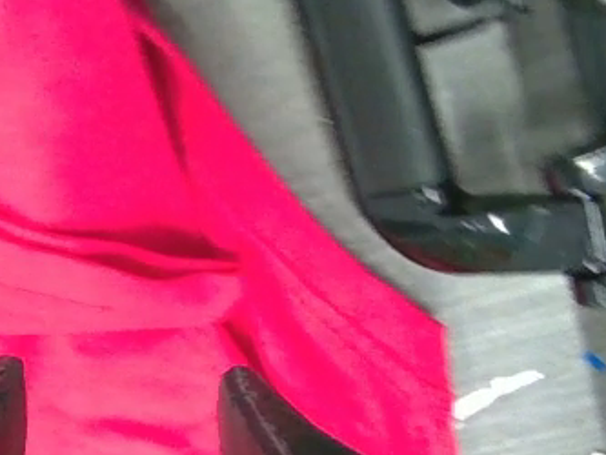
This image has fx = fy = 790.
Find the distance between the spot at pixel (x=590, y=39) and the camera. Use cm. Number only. 18.8
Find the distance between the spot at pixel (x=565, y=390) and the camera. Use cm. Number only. 24.5
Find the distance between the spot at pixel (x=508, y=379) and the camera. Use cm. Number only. 24.4
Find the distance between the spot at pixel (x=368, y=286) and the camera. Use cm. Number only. 22.7
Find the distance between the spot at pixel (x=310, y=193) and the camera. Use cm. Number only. 23.1
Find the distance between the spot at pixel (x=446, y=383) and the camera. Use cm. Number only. 23.2
